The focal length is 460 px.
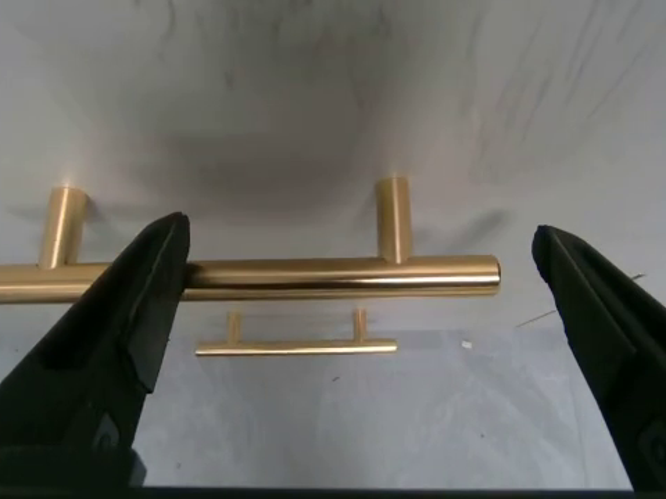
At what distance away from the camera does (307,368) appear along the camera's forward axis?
1.688ft

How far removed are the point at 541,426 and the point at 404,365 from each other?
15.8 centimetres

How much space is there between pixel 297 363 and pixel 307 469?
0.361ft

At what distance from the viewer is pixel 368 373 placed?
0.510 metres

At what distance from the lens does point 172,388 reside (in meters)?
0.510

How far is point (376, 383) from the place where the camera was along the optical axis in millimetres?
507

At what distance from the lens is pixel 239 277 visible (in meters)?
0.148

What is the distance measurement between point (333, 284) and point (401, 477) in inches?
15.96

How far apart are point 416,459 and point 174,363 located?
28.7 cm

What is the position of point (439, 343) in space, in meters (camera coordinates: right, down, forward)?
(0.120, 0.107, 0.519)

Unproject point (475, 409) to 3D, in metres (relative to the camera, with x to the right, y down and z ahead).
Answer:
(0.154, 0.175, 0.496)

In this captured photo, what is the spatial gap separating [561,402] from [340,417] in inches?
9.51

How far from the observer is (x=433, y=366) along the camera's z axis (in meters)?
0.511

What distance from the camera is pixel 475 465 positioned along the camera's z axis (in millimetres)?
479

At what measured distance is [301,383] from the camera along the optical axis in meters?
0.509

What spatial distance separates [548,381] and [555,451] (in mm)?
71

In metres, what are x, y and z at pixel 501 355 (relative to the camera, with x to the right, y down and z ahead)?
(0.189, 0.120, 0.513)

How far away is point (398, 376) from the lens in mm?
509
